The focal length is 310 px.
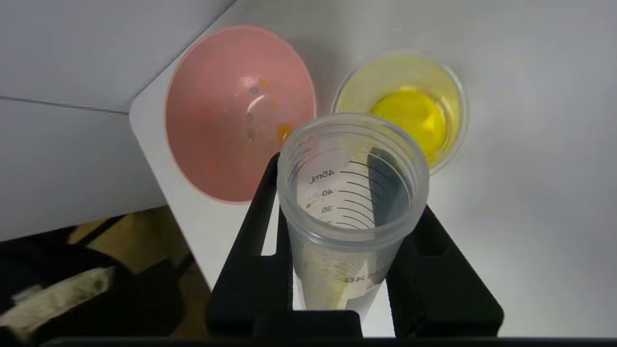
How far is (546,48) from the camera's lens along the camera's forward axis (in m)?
0.244

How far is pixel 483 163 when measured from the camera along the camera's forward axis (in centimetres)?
26.7

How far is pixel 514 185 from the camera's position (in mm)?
260

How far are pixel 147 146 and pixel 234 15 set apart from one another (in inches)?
7.68

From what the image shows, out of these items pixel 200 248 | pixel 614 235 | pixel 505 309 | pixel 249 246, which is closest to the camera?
pixel 249 246

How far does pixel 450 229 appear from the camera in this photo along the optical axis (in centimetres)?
28.0

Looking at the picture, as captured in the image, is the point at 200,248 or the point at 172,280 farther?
the point at 172,280

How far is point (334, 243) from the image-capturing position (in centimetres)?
7.2

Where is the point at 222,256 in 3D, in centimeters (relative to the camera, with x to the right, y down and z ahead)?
(-10.0, 10.4, 37.7)

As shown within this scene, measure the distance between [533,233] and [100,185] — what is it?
2.113 ft

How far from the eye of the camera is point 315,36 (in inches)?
12.20

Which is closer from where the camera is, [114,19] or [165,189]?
[114,19]

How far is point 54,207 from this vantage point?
0.536 m

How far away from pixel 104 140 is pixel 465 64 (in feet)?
1.518

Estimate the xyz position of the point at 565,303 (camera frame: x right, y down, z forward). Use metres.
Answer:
(0.213, 0.108, 0.252)

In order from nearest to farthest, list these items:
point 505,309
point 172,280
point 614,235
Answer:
point 614,235
point 505,309
point 172,280

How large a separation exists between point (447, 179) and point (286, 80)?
17.5 cm

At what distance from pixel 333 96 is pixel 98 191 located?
511mm

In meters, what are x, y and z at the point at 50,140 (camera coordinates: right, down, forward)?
(-0.311, -0.037, 0.376)

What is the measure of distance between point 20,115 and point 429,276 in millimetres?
410

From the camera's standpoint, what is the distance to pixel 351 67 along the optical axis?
0.984 feet

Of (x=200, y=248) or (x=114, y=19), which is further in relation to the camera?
(x=200, y=248)

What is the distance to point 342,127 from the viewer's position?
97mm
